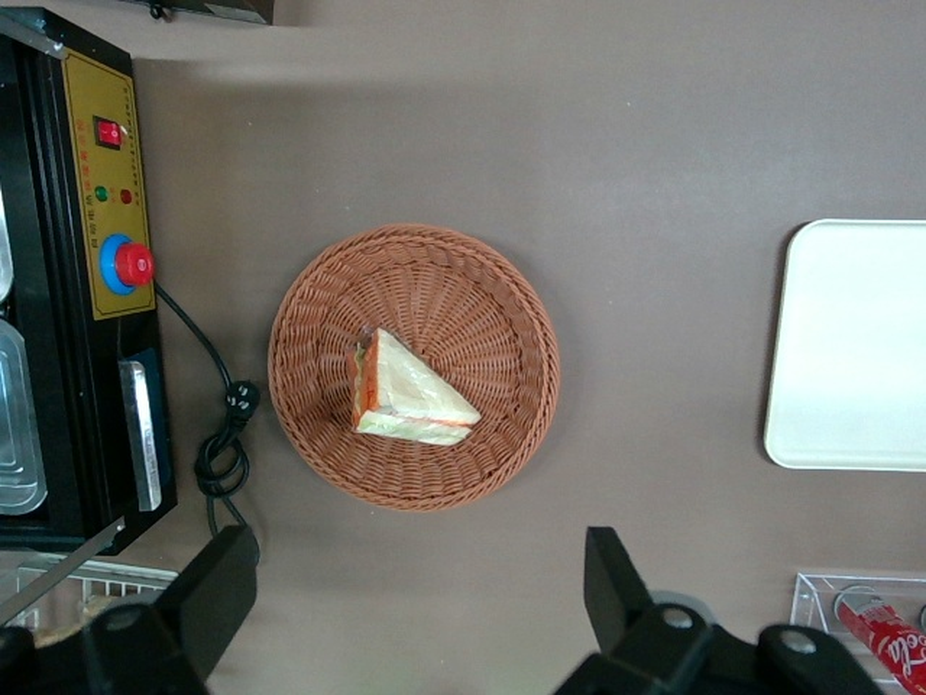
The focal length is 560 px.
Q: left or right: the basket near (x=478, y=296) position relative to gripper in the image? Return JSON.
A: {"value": "right"}
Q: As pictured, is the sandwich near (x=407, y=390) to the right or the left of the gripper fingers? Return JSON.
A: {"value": "left"}
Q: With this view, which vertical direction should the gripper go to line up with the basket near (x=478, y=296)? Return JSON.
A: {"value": "up"}
